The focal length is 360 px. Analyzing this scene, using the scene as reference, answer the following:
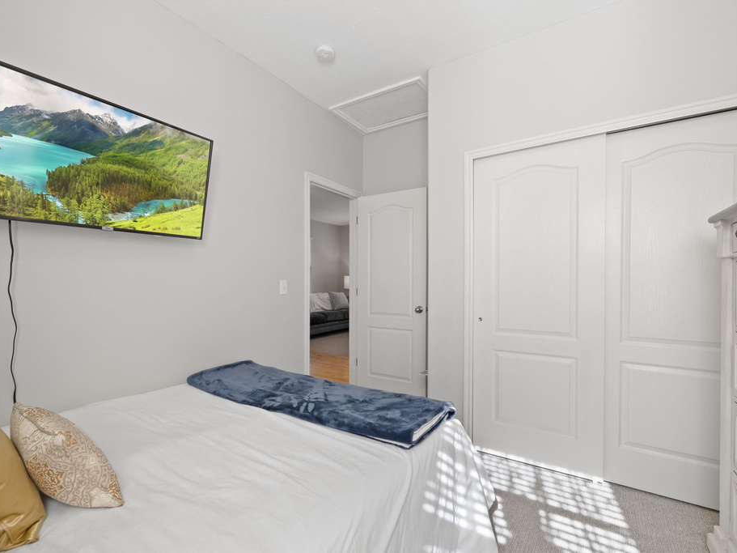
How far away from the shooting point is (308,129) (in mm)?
3123

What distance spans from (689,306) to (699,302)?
0.04 meters

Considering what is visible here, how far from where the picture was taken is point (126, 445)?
1.29 meters

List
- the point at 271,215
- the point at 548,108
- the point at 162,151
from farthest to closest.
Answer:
the point at 271,215
the point at 548,108
the point at 162,151

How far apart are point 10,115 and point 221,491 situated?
163 centimetres

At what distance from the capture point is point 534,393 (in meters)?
2.36

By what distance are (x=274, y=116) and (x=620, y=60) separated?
7.48ft

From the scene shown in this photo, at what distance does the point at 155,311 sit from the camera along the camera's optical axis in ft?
6.66

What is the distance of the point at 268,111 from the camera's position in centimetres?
275

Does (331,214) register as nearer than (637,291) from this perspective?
No

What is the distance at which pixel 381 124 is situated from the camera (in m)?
3.62

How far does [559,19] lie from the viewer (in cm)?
224

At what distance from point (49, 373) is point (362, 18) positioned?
250cm

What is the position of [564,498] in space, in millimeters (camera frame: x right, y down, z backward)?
(1071, 1212, -2000)

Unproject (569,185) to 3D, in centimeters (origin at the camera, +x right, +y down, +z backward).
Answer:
(125, -57, -227)

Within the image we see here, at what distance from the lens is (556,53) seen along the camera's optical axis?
2.29 meters

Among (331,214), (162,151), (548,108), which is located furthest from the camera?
(331,214)

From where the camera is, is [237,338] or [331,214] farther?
[331,214]

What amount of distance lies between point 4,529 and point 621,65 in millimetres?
3154

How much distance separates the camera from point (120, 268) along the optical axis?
1883mm

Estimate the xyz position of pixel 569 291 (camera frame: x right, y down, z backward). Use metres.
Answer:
(1.24, 0.09, -2.26)

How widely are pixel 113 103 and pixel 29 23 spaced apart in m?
0.39

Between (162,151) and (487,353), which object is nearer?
(162,151)
